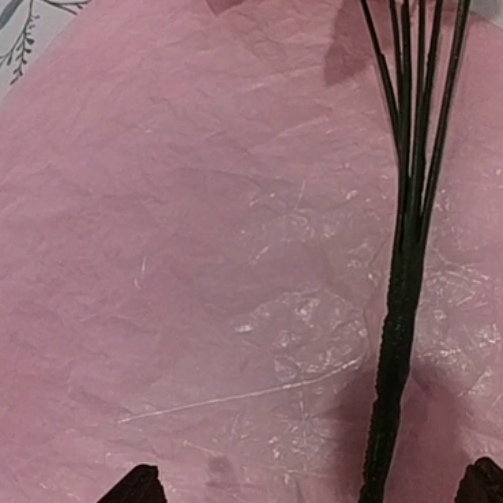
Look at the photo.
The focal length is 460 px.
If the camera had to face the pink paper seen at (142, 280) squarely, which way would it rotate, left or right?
left
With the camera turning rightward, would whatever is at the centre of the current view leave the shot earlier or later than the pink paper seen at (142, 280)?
later
